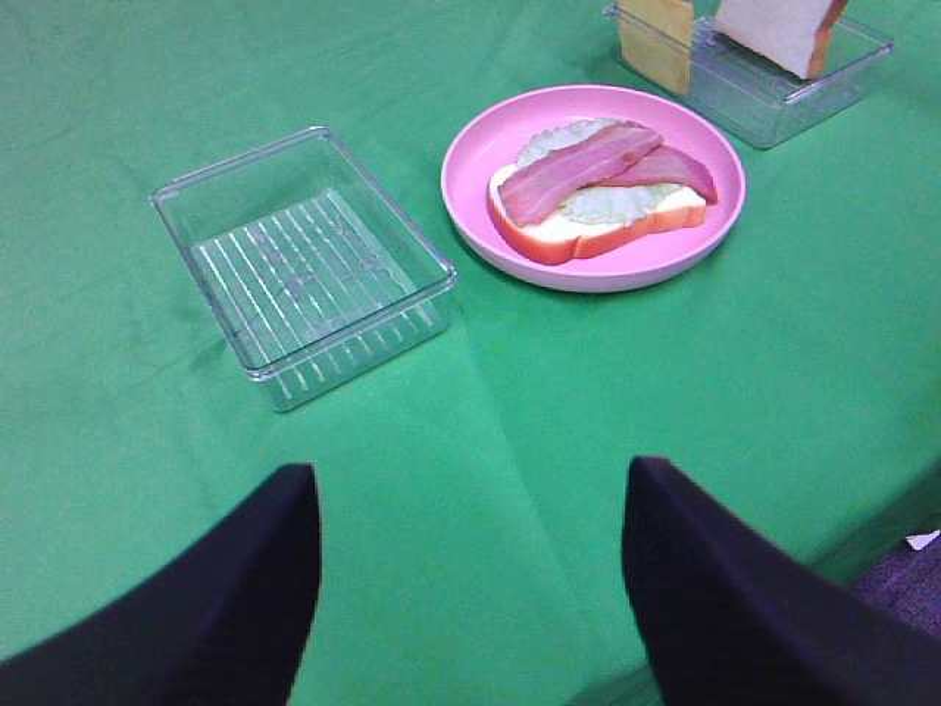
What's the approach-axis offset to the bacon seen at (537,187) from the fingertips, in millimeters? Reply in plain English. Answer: In the gripper's forward direction, the gap from the tips to the bacon seen at (537,187) measures 404mm.
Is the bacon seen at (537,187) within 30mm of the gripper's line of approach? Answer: no
